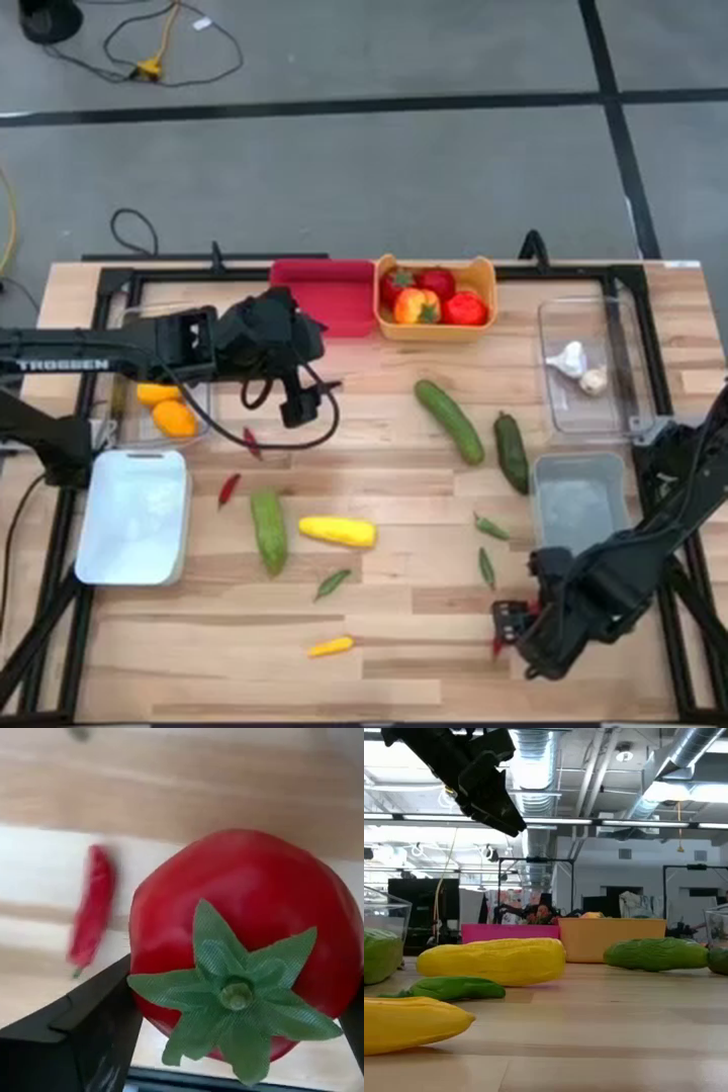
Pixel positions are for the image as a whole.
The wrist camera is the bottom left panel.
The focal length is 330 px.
required lateral move for the small red chili at [90, 907]: left
Up/down to aim the fingers at the red tomato at [246, 934] (camera frame): up
